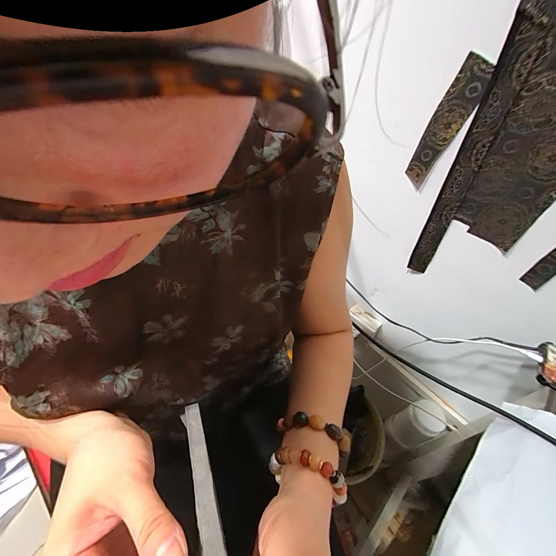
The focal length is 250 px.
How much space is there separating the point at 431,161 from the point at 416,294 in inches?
10.24

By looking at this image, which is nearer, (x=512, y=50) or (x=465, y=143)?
(x=512, y=50)

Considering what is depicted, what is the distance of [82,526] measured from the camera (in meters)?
0.151

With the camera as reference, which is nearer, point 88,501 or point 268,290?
point 88,501

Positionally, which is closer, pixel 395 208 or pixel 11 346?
pixel 11 346

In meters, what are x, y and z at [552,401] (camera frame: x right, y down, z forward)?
(0.366, 0.165, 0.338)

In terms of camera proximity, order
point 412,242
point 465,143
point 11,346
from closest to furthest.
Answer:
point 11,346
point 465,143
point 412,242

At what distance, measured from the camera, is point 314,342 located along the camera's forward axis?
1.147 ft

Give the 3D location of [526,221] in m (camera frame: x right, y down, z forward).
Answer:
(0.369, -0.083, 0.375)

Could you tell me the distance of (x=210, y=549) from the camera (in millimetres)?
150

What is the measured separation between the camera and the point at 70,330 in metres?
0.193

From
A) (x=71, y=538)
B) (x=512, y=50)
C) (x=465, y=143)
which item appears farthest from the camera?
(x=465, y=143)

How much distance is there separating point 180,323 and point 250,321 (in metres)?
0.066

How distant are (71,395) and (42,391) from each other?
2.0 centimetres

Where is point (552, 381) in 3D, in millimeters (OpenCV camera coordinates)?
(363, 136, 335)

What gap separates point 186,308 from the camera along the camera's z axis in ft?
0.708

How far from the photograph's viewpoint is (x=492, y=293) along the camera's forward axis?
437 millimetres

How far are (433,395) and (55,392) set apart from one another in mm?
742

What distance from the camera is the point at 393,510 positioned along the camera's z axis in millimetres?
667

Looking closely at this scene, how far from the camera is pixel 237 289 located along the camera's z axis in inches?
8.96

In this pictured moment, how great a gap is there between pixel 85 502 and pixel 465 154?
57.8 centimetres

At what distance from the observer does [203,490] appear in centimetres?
18.5
